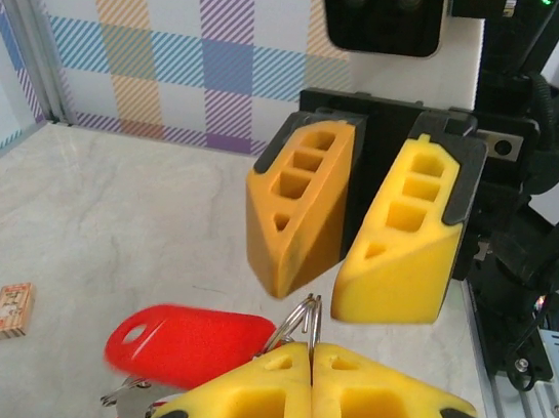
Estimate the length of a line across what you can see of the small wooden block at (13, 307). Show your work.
Physical span ≈ 6.0 cm
Edge pixels: (6, 337), (19, 283)
Span in pixels = √((19 − 6)² + (337 − 283)²) = 56 px
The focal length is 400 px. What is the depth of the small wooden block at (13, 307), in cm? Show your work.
Depth = focal length × physical span / span in pixels = 400 × 6.0 / 56 = 42.9 cm
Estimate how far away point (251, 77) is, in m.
0.701
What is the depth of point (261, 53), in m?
0.673
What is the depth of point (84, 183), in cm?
60.0
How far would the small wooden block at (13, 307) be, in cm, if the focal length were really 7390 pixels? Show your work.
Depth = focal length × physical span / span in pixels = 7390 × 6.0 / 56 = 791.8 cm
